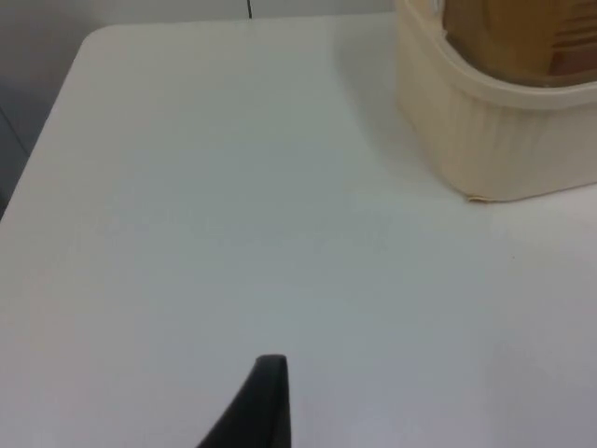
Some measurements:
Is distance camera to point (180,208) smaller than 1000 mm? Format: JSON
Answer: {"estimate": true}
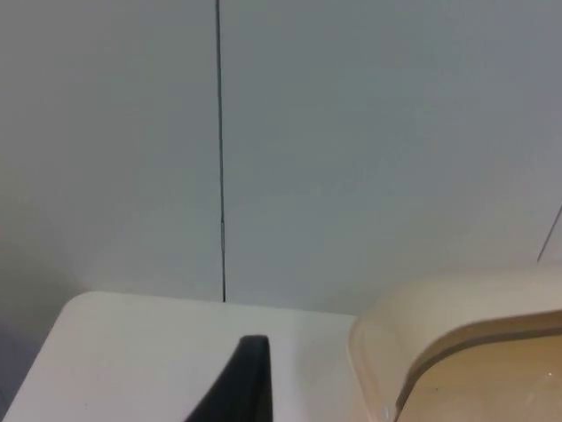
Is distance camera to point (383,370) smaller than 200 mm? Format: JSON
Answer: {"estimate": false}
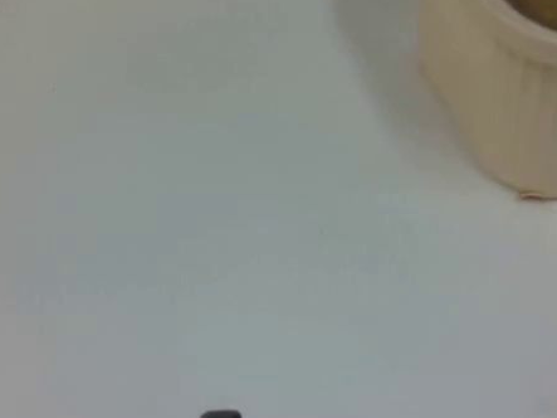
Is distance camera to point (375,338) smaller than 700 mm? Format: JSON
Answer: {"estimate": true}
